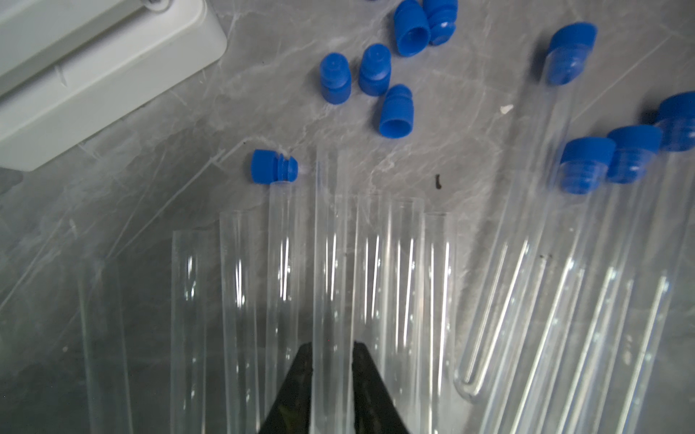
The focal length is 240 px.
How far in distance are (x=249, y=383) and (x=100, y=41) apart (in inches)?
6.54

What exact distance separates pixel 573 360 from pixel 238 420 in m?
0.16

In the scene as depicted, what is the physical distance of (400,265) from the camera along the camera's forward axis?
0.12 m

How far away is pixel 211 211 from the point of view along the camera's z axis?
5.06 inches

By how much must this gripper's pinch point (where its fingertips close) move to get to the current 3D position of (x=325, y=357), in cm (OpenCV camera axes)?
(-0.6, 1.3, 2.2)

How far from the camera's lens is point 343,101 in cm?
12.5

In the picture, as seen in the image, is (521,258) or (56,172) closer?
(521,258)

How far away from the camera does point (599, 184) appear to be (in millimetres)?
112

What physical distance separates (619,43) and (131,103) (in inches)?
9.75

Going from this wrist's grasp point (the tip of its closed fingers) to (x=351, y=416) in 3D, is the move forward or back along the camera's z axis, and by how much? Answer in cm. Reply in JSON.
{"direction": "back", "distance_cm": 3.1}

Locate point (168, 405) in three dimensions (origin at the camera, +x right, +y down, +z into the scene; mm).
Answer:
(-86, 89, 123)

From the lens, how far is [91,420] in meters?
0.13

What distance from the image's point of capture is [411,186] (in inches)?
4.72

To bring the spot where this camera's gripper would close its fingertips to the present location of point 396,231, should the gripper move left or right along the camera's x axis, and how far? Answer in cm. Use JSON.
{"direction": "right", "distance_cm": 2.9}

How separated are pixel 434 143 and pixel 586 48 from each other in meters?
0.07

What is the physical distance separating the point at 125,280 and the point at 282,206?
9.3cm

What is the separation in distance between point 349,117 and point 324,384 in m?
0.12

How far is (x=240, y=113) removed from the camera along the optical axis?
0.13 m

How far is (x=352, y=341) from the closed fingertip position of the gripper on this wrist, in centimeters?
2.3

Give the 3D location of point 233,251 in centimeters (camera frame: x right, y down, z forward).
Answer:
(-5.4, 1.6, 12.6)

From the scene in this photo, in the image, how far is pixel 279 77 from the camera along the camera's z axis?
131 mm

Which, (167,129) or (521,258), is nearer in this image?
(521,258)

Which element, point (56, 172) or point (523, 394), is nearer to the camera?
point (523, 394)

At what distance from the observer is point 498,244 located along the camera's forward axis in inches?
4.49

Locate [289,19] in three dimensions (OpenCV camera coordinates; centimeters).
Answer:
(-2.6, -10.2, 13.3)
